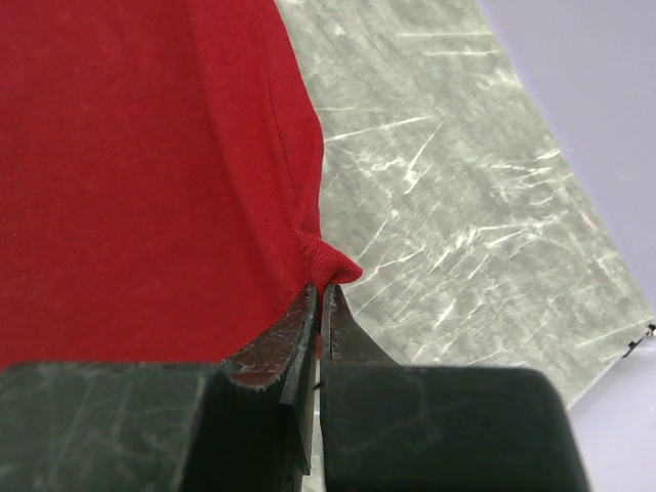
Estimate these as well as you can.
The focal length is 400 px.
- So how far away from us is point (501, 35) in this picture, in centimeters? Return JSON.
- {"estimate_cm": 33.9}
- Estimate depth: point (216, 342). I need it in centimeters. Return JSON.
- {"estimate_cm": 23.0}
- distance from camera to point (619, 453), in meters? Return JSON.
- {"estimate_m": 0.278}
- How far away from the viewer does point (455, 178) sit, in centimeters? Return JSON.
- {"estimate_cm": 30.2}
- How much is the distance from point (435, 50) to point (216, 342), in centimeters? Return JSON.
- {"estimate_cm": 27.0}
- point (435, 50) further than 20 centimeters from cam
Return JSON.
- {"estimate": true}
